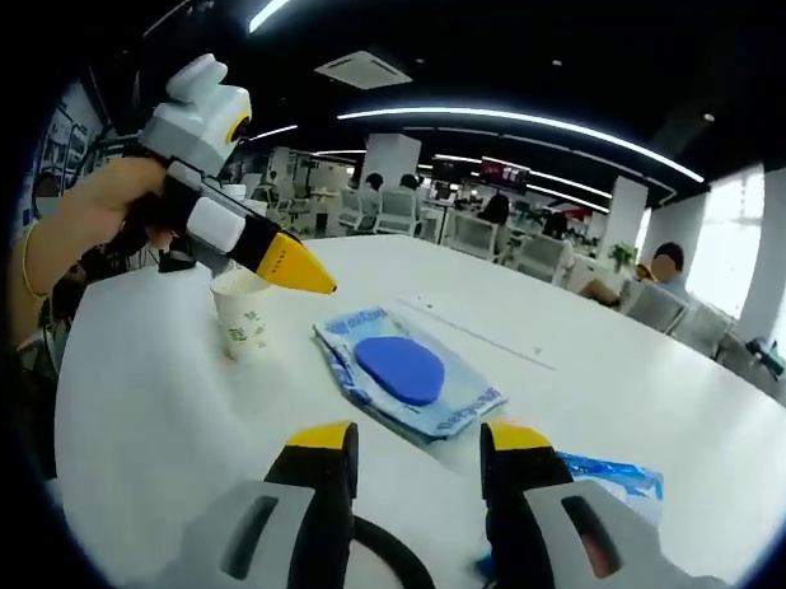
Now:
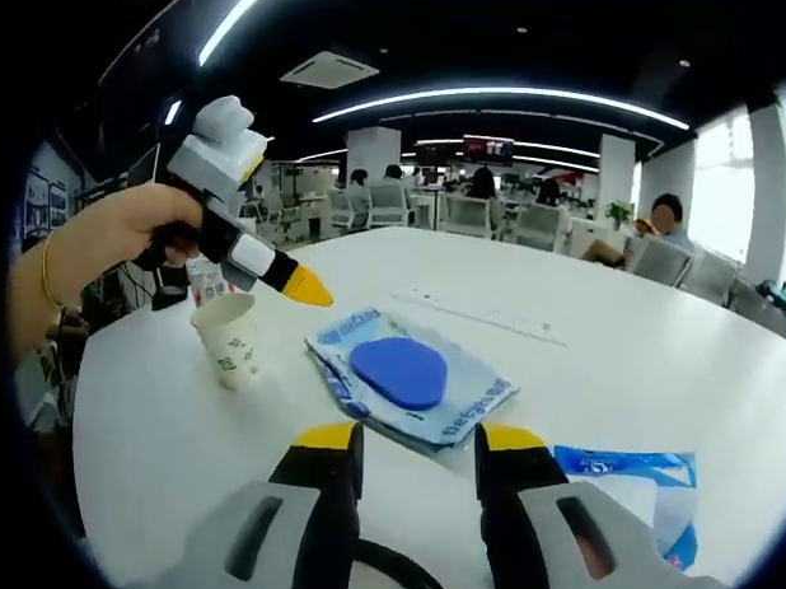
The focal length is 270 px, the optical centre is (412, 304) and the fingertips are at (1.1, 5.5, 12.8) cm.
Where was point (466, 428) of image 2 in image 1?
[459, 425]
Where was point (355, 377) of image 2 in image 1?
[358, 367]
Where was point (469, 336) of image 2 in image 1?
[467, 347]
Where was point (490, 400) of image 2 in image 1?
[481, 404]
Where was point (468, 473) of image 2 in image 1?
[460, 468]
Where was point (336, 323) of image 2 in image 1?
[344, 316]
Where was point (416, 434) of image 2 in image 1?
[412, 425]
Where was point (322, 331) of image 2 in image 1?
[330, 321]
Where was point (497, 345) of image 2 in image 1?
[491, 359]
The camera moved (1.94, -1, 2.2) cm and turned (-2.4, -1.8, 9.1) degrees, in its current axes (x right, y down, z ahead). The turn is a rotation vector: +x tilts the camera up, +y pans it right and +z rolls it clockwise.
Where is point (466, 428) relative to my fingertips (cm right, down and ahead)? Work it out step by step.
In image 1: (459, 425)
Lens distortion: small
Without the rotation = (459, 425) rotated by (2.4, 1.8, -9.1) degrees = (484, 403)
Shift in y = 403 - 428 = -25 px
Pixels from centre = 403 - 304 = 99 px
Depth = (focal length × move down - pixels from centre × move ahead) / shift = (270 × (-1) - 99 × 2.2) / (-25) = (-270 - 217.8) / (-25) = -487.8 / (-25) = 19.5 cm
Right of the camera ≈ 4.3 cm
Down from the camera ≈ 9.8 cm
Offset = (right, down, depth) - fingertips = (4.3, 9.8, 19.5) - (1.1, 5.5, 12.8) = (3.2, 4.3, 6.7) cm
Would the fingertips close on that exact spot? no
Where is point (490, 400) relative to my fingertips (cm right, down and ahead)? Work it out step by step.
In image 1: (481, 404)
Lens distortion: small
Without the rotation = (481, 404) rotated by (2.4, 1.8, -9.1) degrees = (503, 380)
Shift in y = 380 - 400 = -20 px
Pixels from centre = 380 - 304 = 76 px
Depth = (focal length × move down - pixels from centre × move ahead) / shift = (270 × (-1) - 76 × 2.2) / (-20) = (-270 - 167.2) / (-20) = -437.2 / (-20) = 21.9 cm
Right of the camera ≈ 6.8 cm
Down from the camera ≈ 8.3 cm
Offset = (right, down, depth) - fingertips = (6.8, 8.3, 21.9) - (1.1, 5.5, 12.8) = (5.7, 2.8, 9.1) cm
Would the fingertips close on that exact spot? no
